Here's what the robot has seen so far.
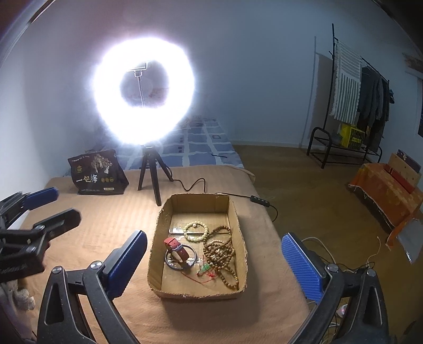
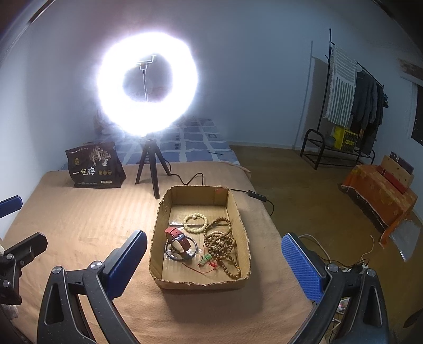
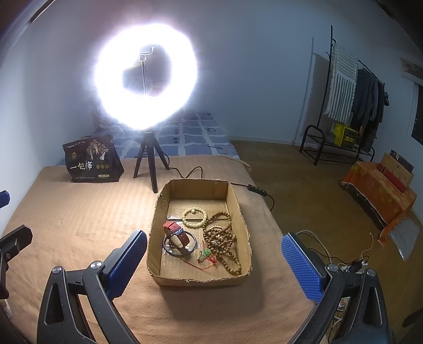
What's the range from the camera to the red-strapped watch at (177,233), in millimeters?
284 millimetres
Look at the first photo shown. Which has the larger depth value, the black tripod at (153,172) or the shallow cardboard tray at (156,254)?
the black tripod
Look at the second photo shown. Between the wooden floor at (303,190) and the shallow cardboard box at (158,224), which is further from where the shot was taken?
the wooden floor
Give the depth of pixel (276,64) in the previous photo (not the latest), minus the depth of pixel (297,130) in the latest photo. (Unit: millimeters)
-500 millimetres
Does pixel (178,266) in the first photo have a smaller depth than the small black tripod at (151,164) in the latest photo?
yep
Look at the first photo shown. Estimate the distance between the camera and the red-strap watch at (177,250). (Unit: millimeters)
289 millimetres
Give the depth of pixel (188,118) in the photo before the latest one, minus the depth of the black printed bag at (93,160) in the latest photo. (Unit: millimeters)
1066 millimetres
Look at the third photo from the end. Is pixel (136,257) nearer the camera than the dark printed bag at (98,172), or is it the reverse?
pixel (136,257)
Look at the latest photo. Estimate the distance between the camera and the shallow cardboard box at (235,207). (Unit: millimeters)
362 millimetres
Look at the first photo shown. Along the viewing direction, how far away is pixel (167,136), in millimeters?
1047 millimetres
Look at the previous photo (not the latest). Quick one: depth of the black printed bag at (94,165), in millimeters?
463 millimetres
